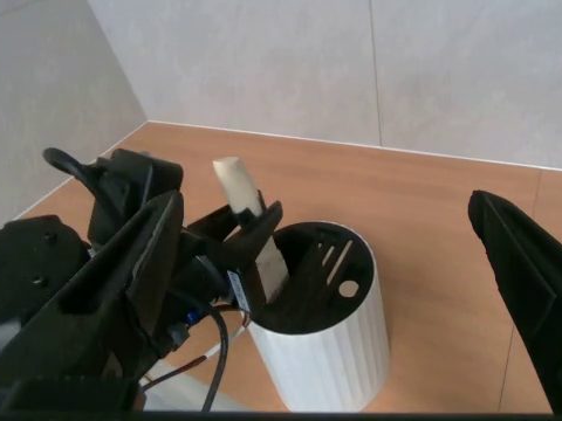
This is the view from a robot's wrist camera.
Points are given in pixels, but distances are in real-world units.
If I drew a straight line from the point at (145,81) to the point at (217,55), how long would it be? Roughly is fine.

318 millimetres

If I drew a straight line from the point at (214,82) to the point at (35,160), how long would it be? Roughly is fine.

484 millimetres

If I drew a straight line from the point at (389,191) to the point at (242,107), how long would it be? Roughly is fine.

466 millimetres

